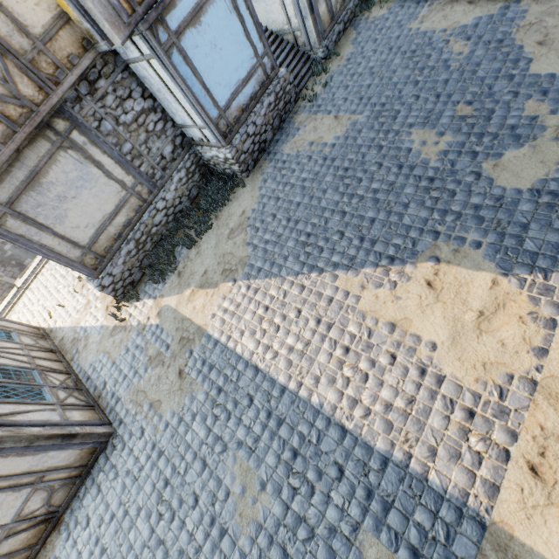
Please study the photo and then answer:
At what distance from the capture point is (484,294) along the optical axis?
4625mm

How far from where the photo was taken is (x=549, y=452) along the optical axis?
3.59 metres

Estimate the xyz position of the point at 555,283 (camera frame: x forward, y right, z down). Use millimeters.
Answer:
(4293, 4233, 60)

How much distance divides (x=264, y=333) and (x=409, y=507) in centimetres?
365

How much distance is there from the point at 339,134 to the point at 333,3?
16.6ft

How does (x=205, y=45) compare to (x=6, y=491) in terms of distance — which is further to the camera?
(x=205, y=45)

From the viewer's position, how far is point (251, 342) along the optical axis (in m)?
6.08

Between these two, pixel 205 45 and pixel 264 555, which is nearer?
pixel 264 555

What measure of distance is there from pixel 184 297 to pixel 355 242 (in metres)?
4.64

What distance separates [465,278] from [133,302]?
8378 mm

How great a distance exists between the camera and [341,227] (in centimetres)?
635

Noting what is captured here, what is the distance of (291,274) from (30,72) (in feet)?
20.5

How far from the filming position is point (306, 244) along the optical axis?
21.6 feet

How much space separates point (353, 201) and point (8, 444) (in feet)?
27.0

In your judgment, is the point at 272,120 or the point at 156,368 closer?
the point at 156,368

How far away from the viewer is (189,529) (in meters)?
5.02

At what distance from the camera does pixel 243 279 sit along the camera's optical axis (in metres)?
6.93

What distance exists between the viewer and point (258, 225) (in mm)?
7488

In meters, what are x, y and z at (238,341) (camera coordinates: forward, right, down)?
(6.24, -0.91, 1.37)

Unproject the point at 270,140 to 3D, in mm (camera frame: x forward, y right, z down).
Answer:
(8695, -285, -4334)

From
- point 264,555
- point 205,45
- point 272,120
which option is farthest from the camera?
point 272,120

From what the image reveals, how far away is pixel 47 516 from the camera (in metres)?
5.98

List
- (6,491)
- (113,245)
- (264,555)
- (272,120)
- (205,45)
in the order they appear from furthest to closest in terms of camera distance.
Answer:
(272,120)
(113,245)
(205,45)
(6,491)
(264,555)
